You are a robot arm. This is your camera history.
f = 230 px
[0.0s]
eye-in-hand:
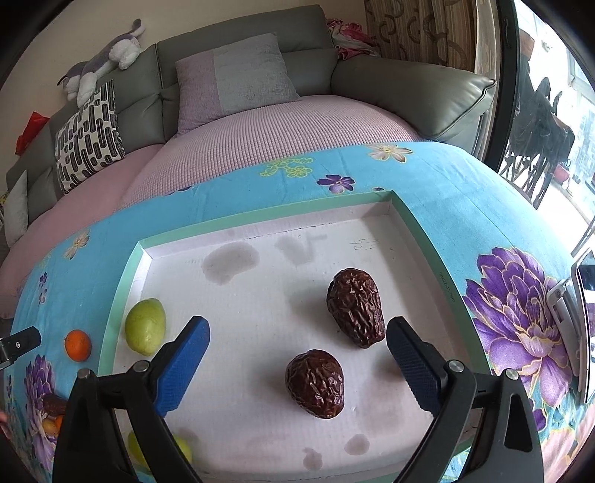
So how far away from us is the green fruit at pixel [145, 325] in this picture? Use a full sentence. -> Seen from the camera, the green fruit at pixel [145, 325] lies at a depth of 14.6 cm.
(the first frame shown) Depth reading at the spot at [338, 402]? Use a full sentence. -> Measured from the camera, the spot at [338, 402] is 11.1 cm away.
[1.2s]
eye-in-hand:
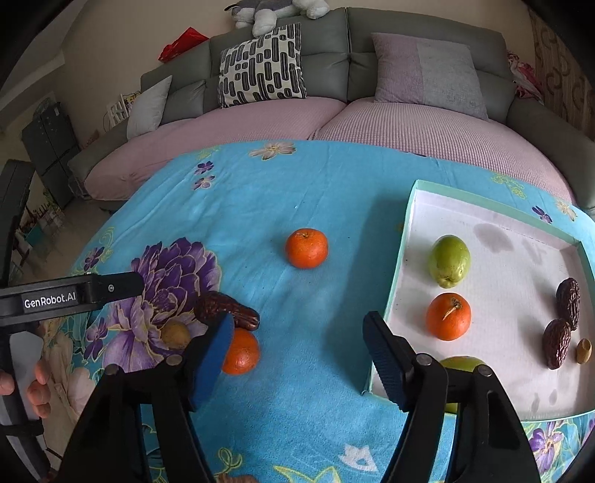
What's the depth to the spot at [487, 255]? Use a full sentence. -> The z-distance from the camera to the spot at [487, 255] is 17.7 cm.
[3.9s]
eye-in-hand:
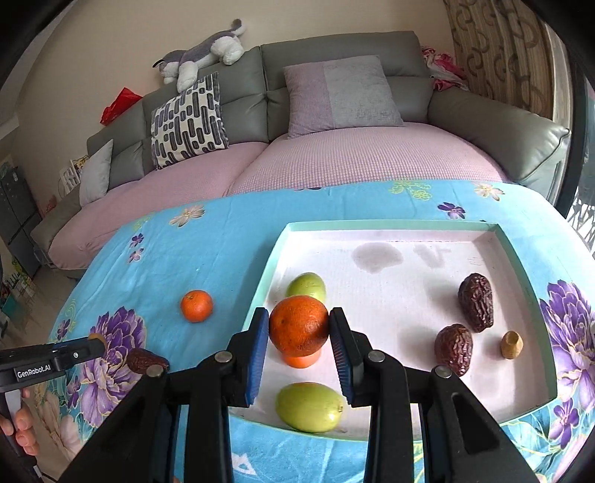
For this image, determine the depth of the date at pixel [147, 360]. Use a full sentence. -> In camera coordinates, the date at pixel [147, 360] has a depth of 18.5 cm.
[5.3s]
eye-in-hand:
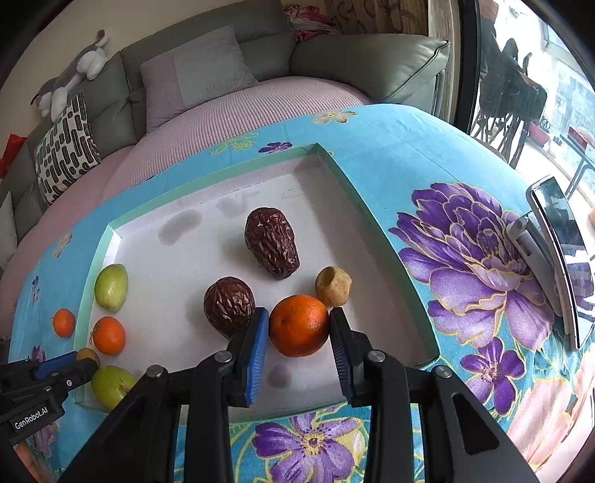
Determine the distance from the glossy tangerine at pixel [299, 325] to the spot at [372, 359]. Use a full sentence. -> The actual distance between the glossy tangerine at pixel [299, 325] and the spot at [372, 359] is close to 4.6 cm.
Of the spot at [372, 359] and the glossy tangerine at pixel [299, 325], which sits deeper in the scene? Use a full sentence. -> Given the spot at [372, 359] and the glossy tangerine at pixel [299, 325], the farther one from the lens is the glossy tangerine at pixel [299, 325].
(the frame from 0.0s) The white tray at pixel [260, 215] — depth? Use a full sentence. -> From where the picture was taken, the white tray at pixel [260, 215] is about 22.1 cm away.
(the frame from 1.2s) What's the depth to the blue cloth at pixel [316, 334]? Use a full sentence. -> The blue cloth at pixel [316, 334] has a depth from the camera of 16.7 cm.
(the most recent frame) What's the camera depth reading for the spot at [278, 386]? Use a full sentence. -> The picture puts the spot at [278, 386] at a depth of 12.7 cm.
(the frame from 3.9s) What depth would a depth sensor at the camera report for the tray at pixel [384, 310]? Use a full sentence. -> As far as I can tell, the tray at pixel [384, 310] is 20.7 cm from the camera.
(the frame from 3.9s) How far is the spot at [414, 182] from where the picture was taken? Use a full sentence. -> The z-distance from the camera to the spot at [414, 182] is 36.8 cm.
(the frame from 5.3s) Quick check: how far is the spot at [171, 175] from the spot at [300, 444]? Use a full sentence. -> The real-world distance between the spot at [171, 175] and the spot at [300, 444] is approximately 38.8 cm.
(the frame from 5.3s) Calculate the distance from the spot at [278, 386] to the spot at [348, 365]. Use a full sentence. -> Going straight from the spot at [278, 386] to the spot at [348, 365] covers 7.4 cm.
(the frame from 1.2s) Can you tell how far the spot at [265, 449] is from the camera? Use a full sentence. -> Seen from the camera, the spot at [265, 449] lies at a depth of 11.1 cm.
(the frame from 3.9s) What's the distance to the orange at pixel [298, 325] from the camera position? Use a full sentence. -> The camera sees the orange at pixel [298, 325] at a depth of 11.2 cm.
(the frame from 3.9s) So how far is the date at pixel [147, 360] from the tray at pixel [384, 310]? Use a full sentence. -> Measured in 3D, the distance from the date at pixel [147, 360] to the tray at pixel [384, 310] is 25.2 cm.
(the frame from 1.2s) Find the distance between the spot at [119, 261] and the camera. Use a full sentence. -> The estimated depth of the spot at [119, 261] from the camera is 25.5 cm.
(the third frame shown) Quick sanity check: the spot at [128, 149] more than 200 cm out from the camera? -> No
